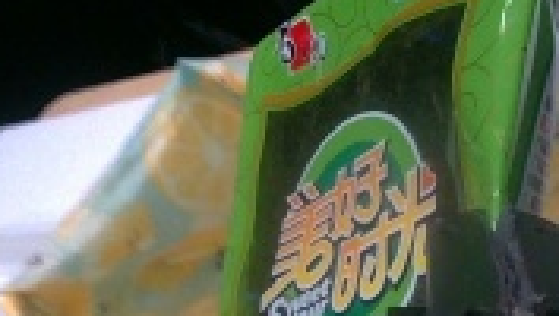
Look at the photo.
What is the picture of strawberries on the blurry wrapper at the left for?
Those look like citrus slices, not strawberries.
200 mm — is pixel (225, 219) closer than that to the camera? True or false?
False
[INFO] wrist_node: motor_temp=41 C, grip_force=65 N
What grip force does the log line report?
The log line reports a grip force of 65 N.
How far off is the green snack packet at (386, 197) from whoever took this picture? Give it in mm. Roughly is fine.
It's about 131 mm away.
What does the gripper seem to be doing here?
It seems to be reaching for or handling a packaged snack, though the photo doesn't show for sure which.
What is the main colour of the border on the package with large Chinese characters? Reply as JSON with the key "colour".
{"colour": "green"}
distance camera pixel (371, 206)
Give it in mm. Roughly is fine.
It's 137 mm away.
